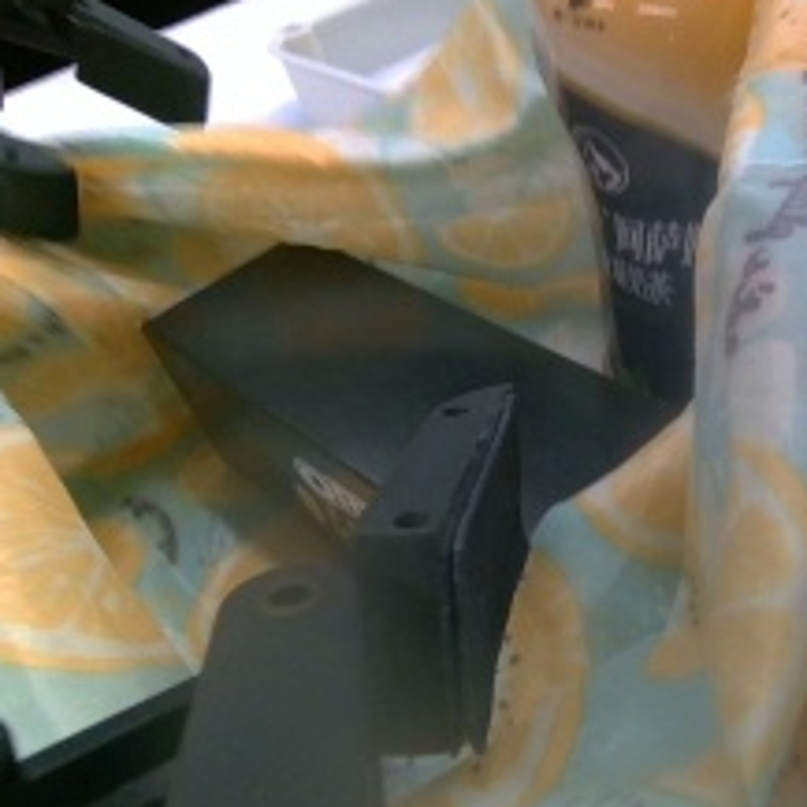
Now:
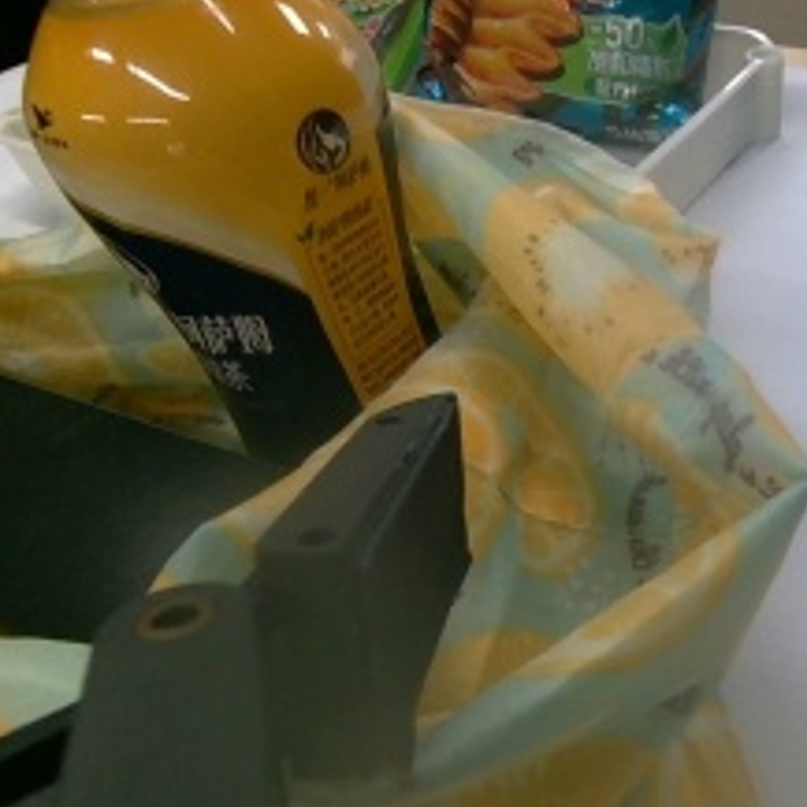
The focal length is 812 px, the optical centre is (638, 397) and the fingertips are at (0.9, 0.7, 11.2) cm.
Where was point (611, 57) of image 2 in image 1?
out of view
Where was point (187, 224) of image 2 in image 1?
[695, 120]
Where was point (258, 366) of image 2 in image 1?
[684, 279]
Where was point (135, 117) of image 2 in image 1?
[648, 5]
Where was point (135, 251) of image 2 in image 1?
[622, 144]
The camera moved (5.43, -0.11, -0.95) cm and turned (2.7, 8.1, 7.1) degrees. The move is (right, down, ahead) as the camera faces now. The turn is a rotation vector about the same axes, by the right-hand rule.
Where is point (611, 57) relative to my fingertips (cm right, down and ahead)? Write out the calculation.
In image 1: out of view, so can't triangulate
Estimated depth: about 32.0 cm
Right of the camera = (x - centre x) * depth / focal length = (611 - 638) * 32.0 / 812 = -1.1 cm
Down from the camera = (y - centre y) * depth / focal length = (57 - 397) * 32.0 / 812 = -13.4 cm
From the fingertips = (right, down, depth) - fingertips = (-1.1, -13.4, 32.0) - (0.9, 0.7, 11.2) = (-2.0, -14.1, 20.8) cm
If I closed now, would that point be between the fingertips? no
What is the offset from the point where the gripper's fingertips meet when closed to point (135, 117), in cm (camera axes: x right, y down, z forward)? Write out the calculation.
In image 1: (648, 5)
Lens distortion: small
Corrected for the turn = (648, 5) rotated by (-2.7, -8.1, -7.1) degrees = (488, 55)
Shift in x = 488 - 135 = 353 px
Pixels from centre = 488 - 638 = -150 px
Depth = (focal length * move right - pixels from centre * move ahead) / shift = (812 * 5.43 - (-150) * (-0.95)) / 353 = (4409.16 - 142.5) / 353 = 4266.66 / 353 = 12.1 cm
Right of the camera = (x - centre x) * depth / focal length = (135 - 638) * 12.1 / 812 = -7.5 cm
Down from the camera = (y - centre y) * depth / focal length = (117 - 397) * 12.1 / 812 = -4.2 cm
From the fingertips = (right, down, depth) - fingertips = (-7.5, -4.2, 12.1) - (0.9, 0.7, 11.2) = (-8.4, -4.9, 0.9) cm
If I closed now, would that point be between the fingertips? no
